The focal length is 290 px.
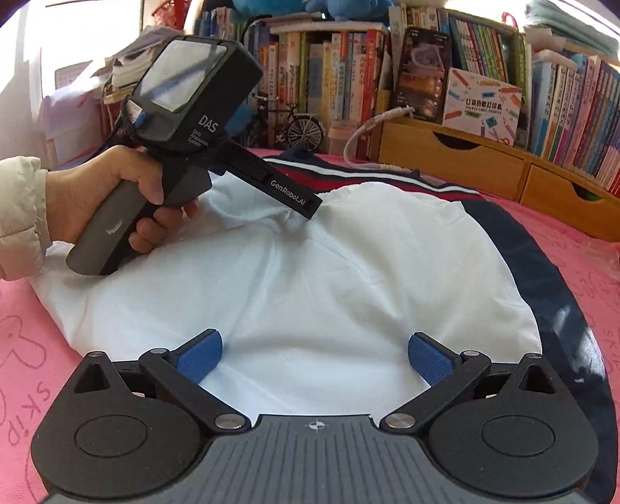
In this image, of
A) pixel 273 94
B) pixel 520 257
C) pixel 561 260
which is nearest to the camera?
pixel 520 257

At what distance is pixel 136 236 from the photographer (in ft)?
0.591

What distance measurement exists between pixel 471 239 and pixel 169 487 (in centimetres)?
19.1

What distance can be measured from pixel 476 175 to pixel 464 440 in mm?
424

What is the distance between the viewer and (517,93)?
285mm

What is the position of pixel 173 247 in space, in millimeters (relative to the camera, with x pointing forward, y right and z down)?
(191, -103, -14)

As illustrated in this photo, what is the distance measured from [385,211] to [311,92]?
1.245ft

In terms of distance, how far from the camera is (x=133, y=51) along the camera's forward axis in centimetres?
41.3

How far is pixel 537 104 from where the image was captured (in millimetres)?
302

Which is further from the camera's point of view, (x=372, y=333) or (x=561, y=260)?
(x=561, y=260)

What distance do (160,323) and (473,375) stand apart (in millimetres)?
146

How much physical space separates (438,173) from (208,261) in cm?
35.9

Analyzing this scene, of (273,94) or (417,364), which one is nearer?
(417,364)

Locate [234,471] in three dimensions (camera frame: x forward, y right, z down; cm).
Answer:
(4.1, -1.5, 3.7)

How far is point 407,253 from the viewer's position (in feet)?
0.552

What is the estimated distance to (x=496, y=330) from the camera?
0.422 feet

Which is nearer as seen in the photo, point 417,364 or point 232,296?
point 417,364

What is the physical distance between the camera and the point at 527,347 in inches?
4.67

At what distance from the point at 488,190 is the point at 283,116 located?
1.200ft

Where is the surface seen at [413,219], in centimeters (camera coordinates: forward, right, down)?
(18.8, 6.5, -3.2)

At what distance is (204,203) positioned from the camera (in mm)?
226

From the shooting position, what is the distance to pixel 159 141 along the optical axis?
0.451 ft

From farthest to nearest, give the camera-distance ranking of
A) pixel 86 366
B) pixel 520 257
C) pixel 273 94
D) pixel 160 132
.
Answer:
pixel 273 94
pixel 520 257
pixel 160 132
pixel 86 366
